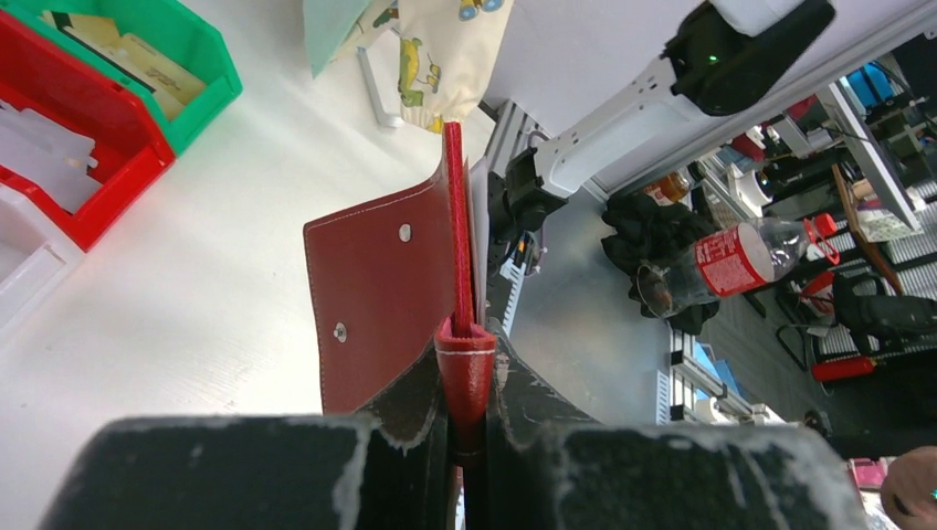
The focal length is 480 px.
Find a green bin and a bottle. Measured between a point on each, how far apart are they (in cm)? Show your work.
Green bin: at (187, 39), depth ≈ 47.5 cm
Bottle: at (739, 258), depth ≈ 73.7 cm
Gap in the image plane ≈ 73.2 cm
Depth gap = 73.7 - 47.5 = 26.2 cm
Straight-line distance = √(gap in the image plane² + depth gap²) = √(73.2² + 26.2²) = 77.7 cm
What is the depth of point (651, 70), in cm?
49.2
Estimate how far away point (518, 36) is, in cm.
80.3
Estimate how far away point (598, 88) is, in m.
0.84
